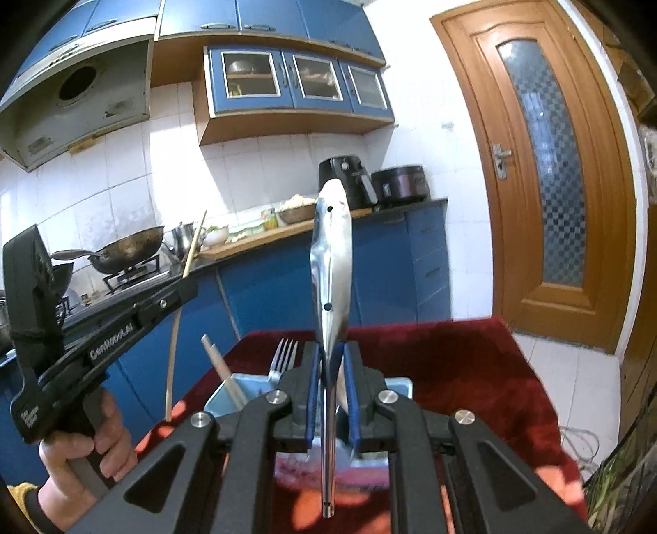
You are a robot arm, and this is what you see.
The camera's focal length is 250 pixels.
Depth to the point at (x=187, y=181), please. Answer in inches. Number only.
38.1
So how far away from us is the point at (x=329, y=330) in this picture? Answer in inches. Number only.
4.7
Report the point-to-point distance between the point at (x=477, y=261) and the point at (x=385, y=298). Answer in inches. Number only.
25.9
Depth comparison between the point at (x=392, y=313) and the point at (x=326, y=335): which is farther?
point at (x=392, y=313)
